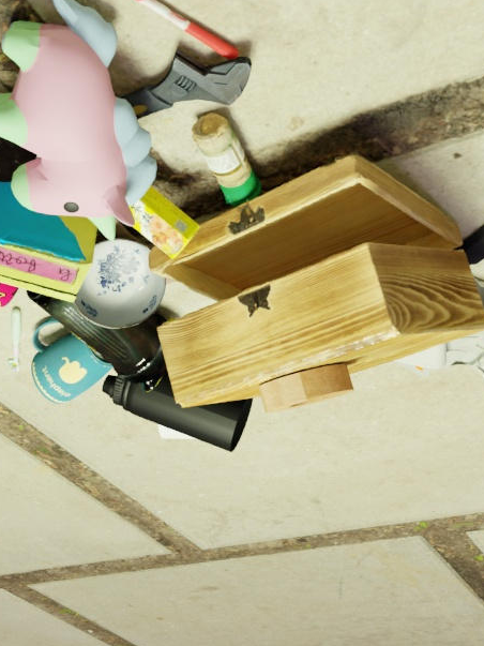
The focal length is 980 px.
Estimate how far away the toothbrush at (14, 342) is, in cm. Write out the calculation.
Edges: (16, 306), (14, 370)
Actual size across the line of sight: about 8.9 cm
Apparent size = sqrt((16 - 14)^2 + (370 - 306)^2) = 64 px
Depth = focal length * actual size / apparent size = 980 * 8.9 / 64 = 136.3 cm
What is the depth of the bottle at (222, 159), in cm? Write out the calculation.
Edges: (203, 113), (249, 200)
Actual size across the line of sight: about 10.2 cm
Apparent size = sqrt((249 - 203)^2 + (200 - 113)^2) = 98 px
Depth = focal length * actual size / apparent size = 980 * 10.2 / 98 = 102.0 cm
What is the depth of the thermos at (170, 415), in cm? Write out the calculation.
Edges: (104, 380), (244, 427)
Actual size across the line of sight: about 20.3 cm
Apparent size = sqrt((244 - 104)^2 + (427 - 380)^2) = 148 px
Depth = focal length * actual size / apparent size = 980 * 20.3 / 148 = 134.4 cm
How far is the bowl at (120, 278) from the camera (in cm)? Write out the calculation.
Edges: (140, 243), (107, 328)
Actual size across the line of sight: about 10.8 cm
Apparent size = sqrt((140 - 107)^2 + (328 - 243)^2) = 91 px
Depth = focal length * actual size / apparent size = 980 * 10.8 / 91 = 116.3 cm
